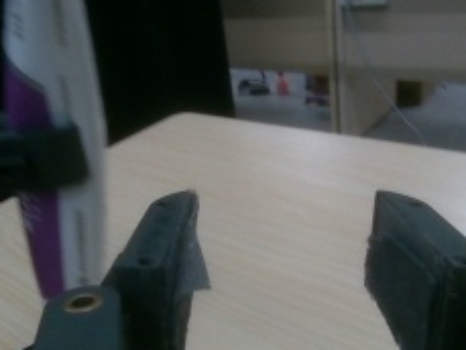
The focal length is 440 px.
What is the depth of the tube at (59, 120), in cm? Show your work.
True span ≈ 3.4 cm
Edges: (13, 127), (103, 114)
Apparent span = √((103 - 13)² + (127 - 114)²) = 91 px
Distance from the camera = focal length × true span / apparent span = 440 × 3.4 / 91 = 16.4 cm
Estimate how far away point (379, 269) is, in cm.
9.5
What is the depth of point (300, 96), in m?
2.496
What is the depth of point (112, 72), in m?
1.465
